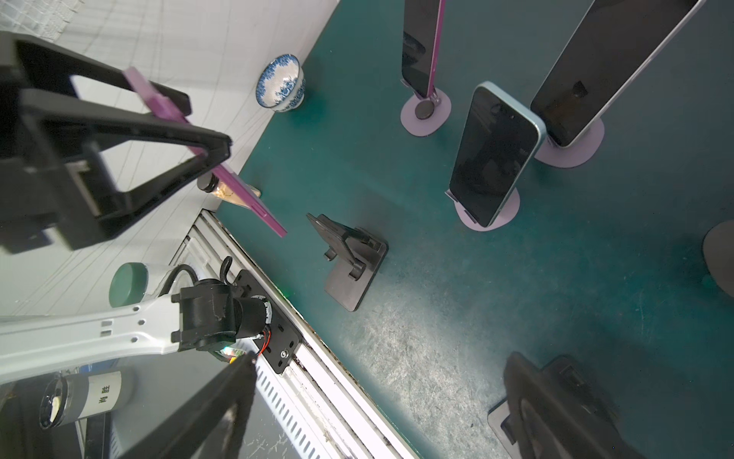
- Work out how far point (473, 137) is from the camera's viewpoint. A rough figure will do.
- It's roughly 0.25 m from the lens.
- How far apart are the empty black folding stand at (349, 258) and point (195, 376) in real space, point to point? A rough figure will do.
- Straight line: 0.42 m.
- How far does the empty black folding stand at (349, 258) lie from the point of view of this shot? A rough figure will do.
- Its depth is about 0.35 m.
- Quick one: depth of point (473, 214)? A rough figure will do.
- I'd say 0.32 m.
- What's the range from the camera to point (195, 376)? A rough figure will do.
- 0.50 m or so.
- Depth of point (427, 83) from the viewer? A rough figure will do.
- Point (427, 83) sits about 0.35 m away.
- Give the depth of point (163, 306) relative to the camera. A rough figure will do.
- Approximately 0.32 m.
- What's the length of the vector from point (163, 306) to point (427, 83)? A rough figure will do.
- 0.44 m or so.
